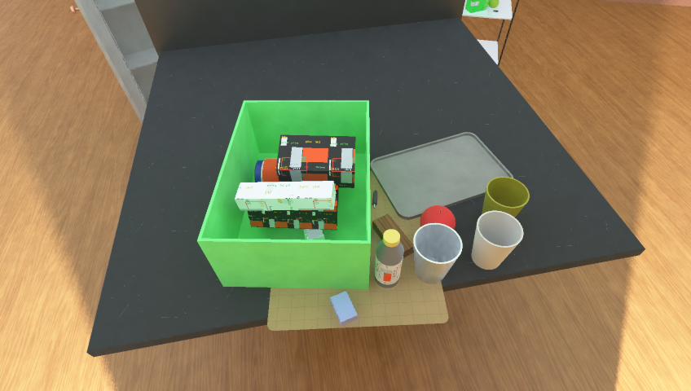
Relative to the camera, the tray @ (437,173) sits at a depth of 39 inches.
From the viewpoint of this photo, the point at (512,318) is 55 inches away.
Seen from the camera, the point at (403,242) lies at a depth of 32 inches.
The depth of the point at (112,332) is 29 inches.
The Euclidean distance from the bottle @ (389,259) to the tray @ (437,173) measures 14 inches.
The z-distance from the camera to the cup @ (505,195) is 34 inches.
